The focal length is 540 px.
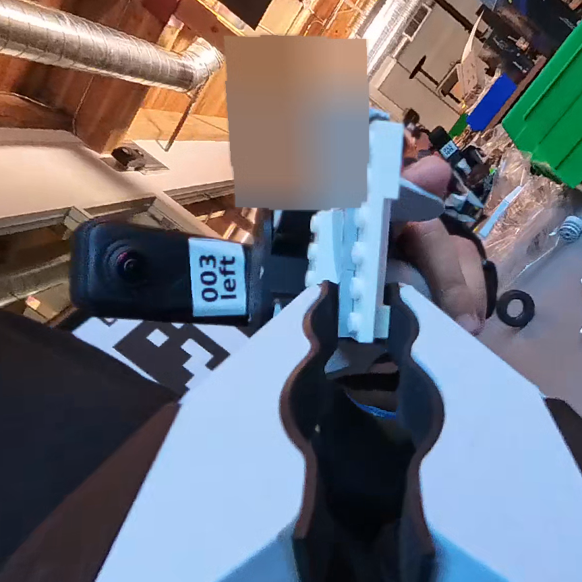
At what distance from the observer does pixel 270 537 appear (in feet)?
0.225

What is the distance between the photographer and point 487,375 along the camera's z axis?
9.5 cm

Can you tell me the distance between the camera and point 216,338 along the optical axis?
0.742 m

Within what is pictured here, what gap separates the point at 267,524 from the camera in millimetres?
70

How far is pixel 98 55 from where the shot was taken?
10.821 feet

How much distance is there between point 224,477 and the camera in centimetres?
8.0

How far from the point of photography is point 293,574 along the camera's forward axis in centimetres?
6.8

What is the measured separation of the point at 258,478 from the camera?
78mm
